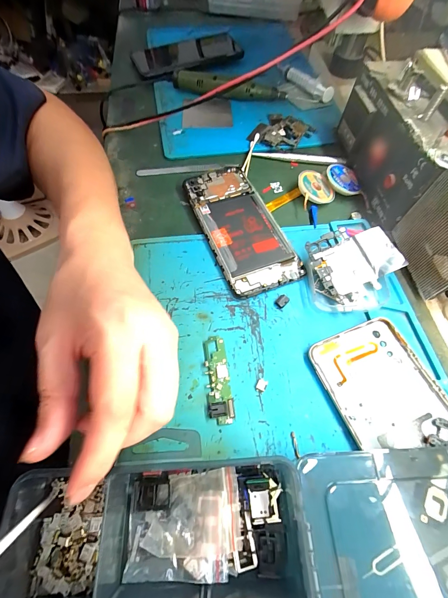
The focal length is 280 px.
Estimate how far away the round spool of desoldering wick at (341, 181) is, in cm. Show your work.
Edges: (333, 164), (351, 196)
True size across the view ≈ 4.1 cm
Size in the image = √((351 - 333)² + (196 - 164)²) = 37 px
Depth = focal length · true size / size in the image = 280 · 4.1 / 37 = 31.0 cm
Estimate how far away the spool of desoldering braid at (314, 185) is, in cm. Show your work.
Edges: (298, 187), (332, 188)
True size across the view ≈ 3.7 cm
Size in the image = √((332 - 298)² + (188 - 187)²) = 34 px
Depth = focal length · true size / size in the image = 280 · 3.7 / 34 = 30.5 cm
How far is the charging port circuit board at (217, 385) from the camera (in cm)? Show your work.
Edges: (213, 336), (222, 425)
True size across the view ≈ 6.8 cm
Size in the image = √((222 - 213)² + (425 - 336)²) = 89 px
Depth = focal length · true size / size in the image = 280 · 6.8 / 89 = 21.4 cm
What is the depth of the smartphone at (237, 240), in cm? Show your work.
Edges: (213, 170), (272, 288)
True size across the view ≈ 13.3 cm
Size in the image = √((272 - 213)² + (288 - 170)²) = 132 px
Depth = focal length · true size / size in the image = 280 · 13.3 / 132 = 28.2 cm
